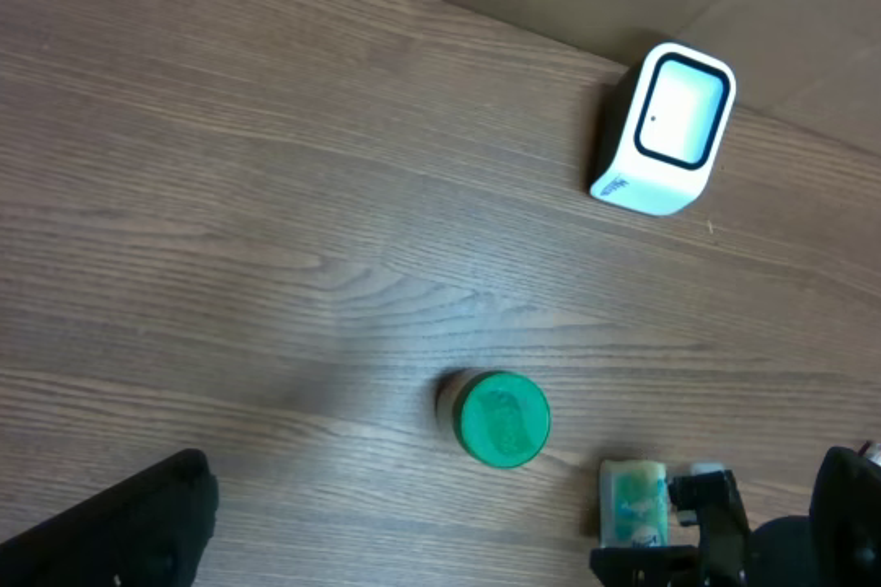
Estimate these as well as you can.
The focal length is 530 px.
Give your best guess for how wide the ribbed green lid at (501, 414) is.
Approximately 6.8 centimetres

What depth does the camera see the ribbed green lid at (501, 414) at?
Approximately 36.6 centimetres

